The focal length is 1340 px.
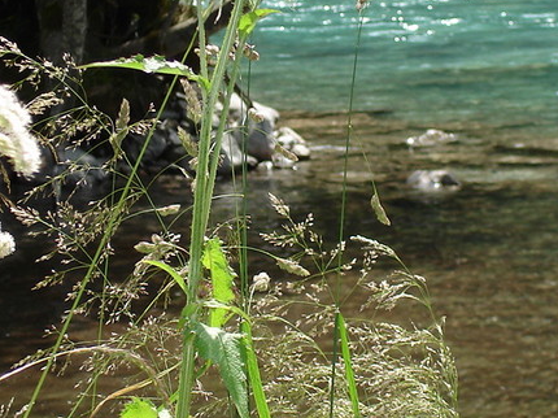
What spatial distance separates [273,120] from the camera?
7919mm

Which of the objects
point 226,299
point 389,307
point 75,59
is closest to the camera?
point 226,299

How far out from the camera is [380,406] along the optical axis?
1.99m

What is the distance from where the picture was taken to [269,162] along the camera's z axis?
7451 millimetres

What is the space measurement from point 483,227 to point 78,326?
83.8 inches

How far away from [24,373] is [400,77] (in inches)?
258

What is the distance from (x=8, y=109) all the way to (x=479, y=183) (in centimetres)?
608

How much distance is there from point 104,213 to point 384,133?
20.8ft

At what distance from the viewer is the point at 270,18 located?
13.8 meters

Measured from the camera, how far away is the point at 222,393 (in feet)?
11.2

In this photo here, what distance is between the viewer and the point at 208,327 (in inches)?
55.4

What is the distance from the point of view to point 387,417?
6.47 ft

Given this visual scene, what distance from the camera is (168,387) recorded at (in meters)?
2.38

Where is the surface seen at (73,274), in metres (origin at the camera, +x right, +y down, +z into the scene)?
(-0.81, 0.26, 5.39)

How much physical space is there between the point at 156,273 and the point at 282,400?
311 cm

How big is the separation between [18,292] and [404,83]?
17.8 feet

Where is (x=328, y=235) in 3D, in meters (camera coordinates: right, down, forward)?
(0.23, 0.12, 6.12)

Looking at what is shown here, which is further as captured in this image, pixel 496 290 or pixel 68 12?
pixel 68 12

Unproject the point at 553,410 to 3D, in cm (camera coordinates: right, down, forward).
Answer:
(83, 61, 401)

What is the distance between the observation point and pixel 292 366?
2.07m

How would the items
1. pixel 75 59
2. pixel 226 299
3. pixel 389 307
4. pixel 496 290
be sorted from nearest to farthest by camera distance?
pixel 226 299
pixel 389 307
pixel 496 290
pixel 75 59

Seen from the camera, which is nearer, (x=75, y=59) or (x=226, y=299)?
(x=226, y=299)
